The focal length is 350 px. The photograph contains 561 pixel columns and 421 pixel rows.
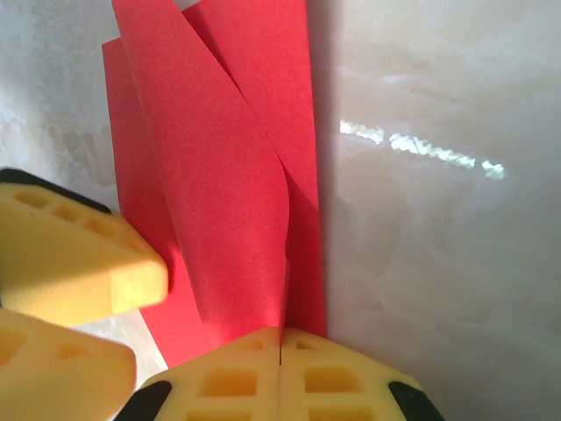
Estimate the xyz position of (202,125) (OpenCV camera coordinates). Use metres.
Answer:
(-0.020, -0.023, 0.089)

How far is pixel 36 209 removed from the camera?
111 millimetres

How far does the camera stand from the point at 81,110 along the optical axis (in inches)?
5.59

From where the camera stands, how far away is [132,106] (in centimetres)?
11.2

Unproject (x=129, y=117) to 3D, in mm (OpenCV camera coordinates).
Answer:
(-51, -32, 115)

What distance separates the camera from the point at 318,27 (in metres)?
0.073

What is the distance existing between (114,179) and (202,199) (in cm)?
6.1

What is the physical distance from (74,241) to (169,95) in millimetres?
56

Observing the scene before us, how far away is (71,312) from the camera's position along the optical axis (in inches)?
4.29

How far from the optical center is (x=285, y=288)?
0.086m

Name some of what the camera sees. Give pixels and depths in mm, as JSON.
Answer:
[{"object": "paper plane", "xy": [218, 174], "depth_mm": 90}]

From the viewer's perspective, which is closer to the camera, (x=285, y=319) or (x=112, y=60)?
(x=285, y=319)

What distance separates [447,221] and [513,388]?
1.28 inches

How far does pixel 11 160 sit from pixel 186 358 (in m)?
0.175

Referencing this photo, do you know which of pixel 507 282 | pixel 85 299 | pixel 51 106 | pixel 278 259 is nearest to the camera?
pixel 507 282

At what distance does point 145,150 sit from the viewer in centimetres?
11.2

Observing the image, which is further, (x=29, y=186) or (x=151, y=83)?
(x=29, y=186)

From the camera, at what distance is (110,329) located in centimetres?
16.1
